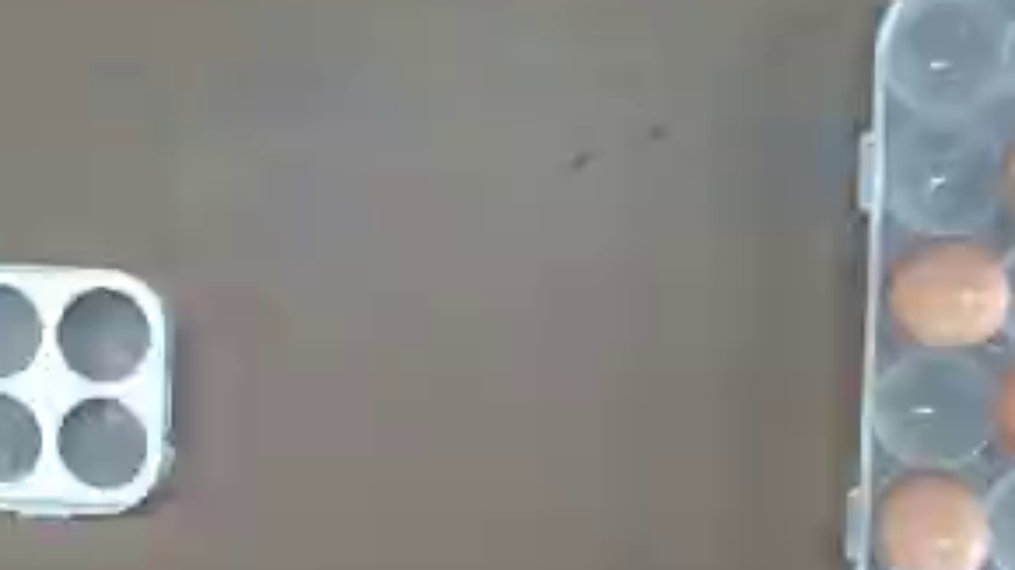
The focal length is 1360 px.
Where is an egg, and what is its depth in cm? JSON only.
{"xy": [936, 540], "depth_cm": 54.7}
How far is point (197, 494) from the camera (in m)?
0.610
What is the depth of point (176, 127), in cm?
59.4
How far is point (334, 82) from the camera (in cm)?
58.7
